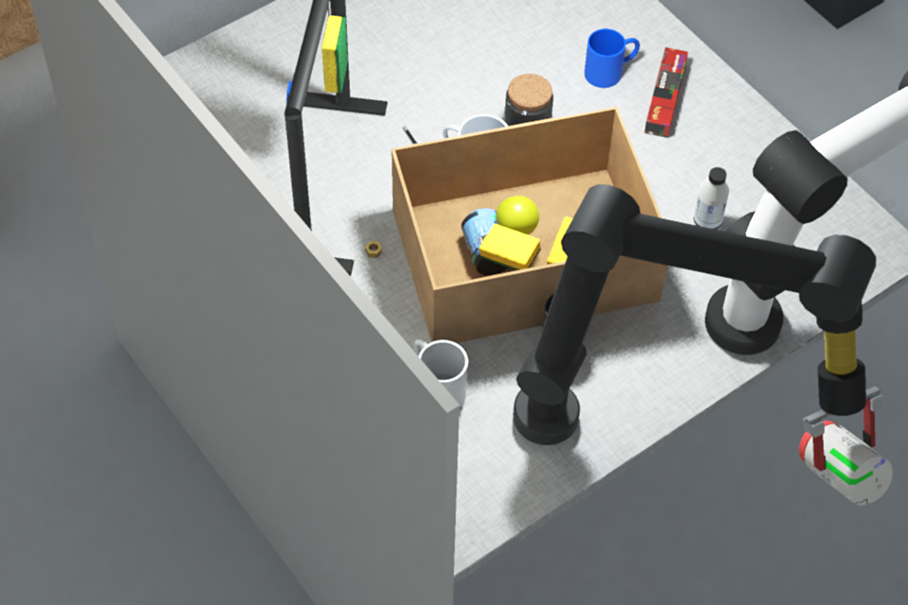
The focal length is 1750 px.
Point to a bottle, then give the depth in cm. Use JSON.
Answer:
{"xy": [712, 199], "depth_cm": 298.6}

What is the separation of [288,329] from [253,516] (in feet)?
3.402

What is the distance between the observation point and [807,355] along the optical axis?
152.61 inches

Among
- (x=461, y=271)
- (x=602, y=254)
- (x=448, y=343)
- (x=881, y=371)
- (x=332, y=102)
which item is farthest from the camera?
(x=881, y=371)

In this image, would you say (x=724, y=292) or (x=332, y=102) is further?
(x=332, y=102)

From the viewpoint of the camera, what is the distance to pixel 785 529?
142.99 inches

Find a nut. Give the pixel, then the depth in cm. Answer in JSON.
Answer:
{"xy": [373, 246], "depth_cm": 303.7}

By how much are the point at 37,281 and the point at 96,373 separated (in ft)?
0.969

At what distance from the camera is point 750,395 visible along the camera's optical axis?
3.816 metres

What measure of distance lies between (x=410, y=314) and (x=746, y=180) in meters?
0.669

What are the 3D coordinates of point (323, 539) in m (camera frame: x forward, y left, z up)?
(3.170, 0.236, -0.430)

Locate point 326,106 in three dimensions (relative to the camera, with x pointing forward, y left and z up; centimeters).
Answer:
(321.0, 23.4, 36.1)

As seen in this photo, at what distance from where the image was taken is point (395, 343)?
7.525 feet

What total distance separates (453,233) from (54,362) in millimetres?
1199

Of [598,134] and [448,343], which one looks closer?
[448,343]

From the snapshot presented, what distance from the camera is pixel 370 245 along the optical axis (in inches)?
119.31

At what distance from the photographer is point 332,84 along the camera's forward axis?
2.961 metres

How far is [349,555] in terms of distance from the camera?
10.063ft

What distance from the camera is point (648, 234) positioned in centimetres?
236.5
